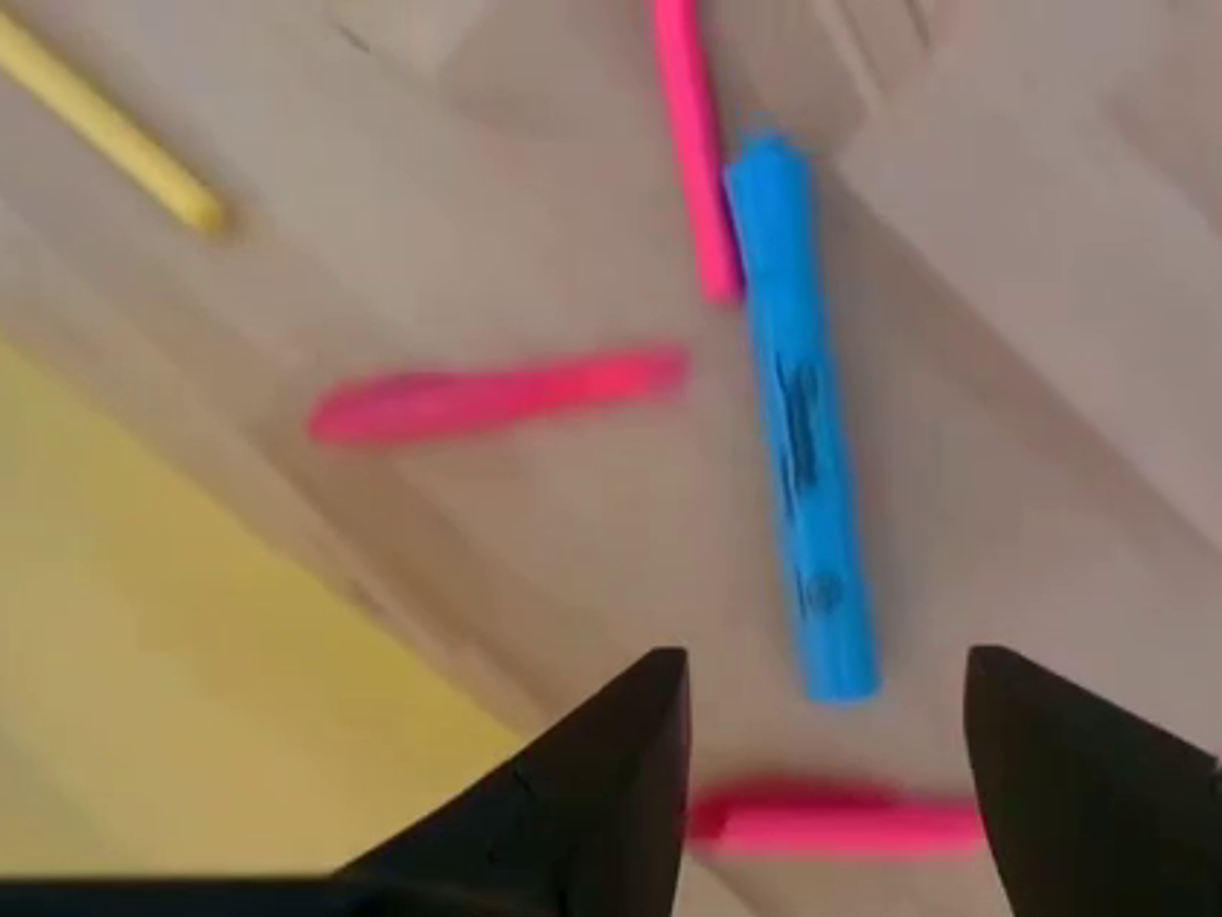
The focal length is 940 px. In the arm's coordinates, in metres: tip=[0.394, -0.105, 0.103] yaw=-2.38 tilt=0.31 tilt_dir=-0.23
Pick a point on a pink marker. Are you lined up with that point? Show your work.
Pink marker: pixel (423, 406)
Where the gripper would land: (874, 578)
Offset right in the image ≈ -0.103 m
Offset up in the image ≈ 0.038 m
Image right, in the arm's axes = (cos(yaw), sin(yaw)) = (cos(-2.38), sin(-2.38)) = (-0.724, -0.690)
Image up, in the arm's axes = (-sin(yaw), cos(yaw)) = (0.690, -0.724)
Move = offset right × image right + offset up × image up = -0.103 × (-0.724, -0.690) + 0.038 × (0.690, -0.724) = (0.101, 0.044) m
Goal = tip + move = (0.394, -0.105) + (0.101, 0.044) = (0.495, -0.061) m
Length of the move = √(0.101² + 0.044²) = 0.110 m
Lined up (within 0.02 m)? 0.110 ≥ 0.02, so no
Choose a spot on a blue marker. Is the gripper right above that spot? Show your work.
Blue marker: pixel (772, 176)
Where the gripper would land: (874, 578)
Offset right in the image ≈ -0.021 m
Offset up in the image ≈ 0.084 m
Image right, in the arm's axes = (cos(yaw), sin(yaw)) = (cos(-2.38), sin(-2.38)) = (-0.724, -0.690)
Image up, in the arm's axes = (-sin(yaw), cos(yaw)) = (0.690, -0.724)
Move = offset right × image right + offset up × image up = -0.021 × (-0.724, -0.690) + 0.084 × (0.690, -0.724) = (0.073, -0.046) m
Goal = tip + move = (0.394, -0.105) + (0.073, -0.046) = (0.467, -0.151) m
Length of the move = √(0.073² + (-0.046)²) = 0.086 m
Lined up (within 0.02 m)? 0.086 ≥ 0.02, so no
